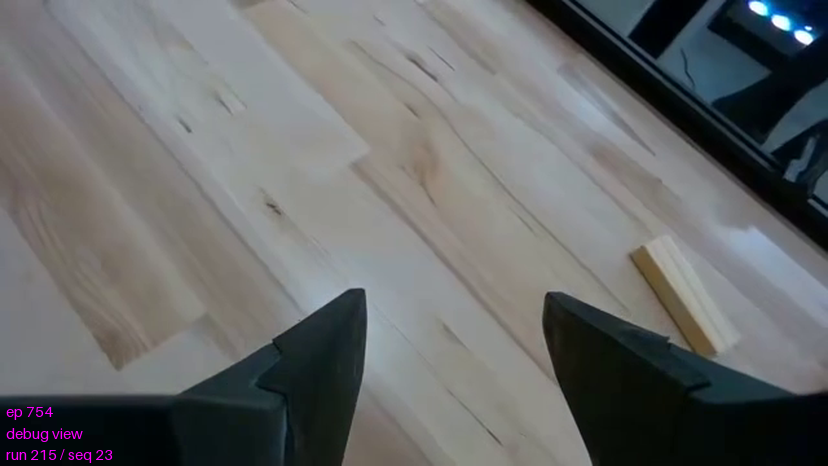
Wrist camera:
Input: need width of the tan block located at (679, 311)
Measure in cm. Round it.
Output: About 3 centimeters
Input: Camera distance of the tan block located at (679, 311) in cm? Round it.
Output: About 26 centimeters
